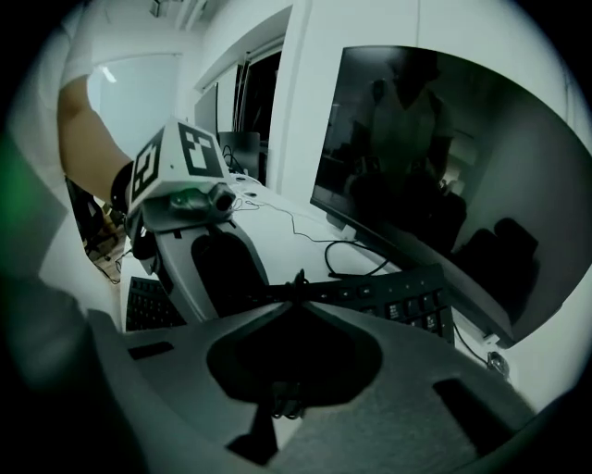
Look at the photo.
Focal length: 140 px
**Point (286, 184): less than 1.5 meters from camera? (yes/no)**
Yes

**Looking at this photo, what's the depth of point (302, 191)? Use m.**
Depth: 0.649 meters.

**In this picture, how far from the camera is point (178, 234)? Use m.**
Its depth is about 0.096 meters.

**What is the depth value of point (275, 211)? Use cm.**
Maybe 50.8 centimeters.

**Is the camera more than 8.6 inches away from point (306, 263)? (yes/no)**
Yes

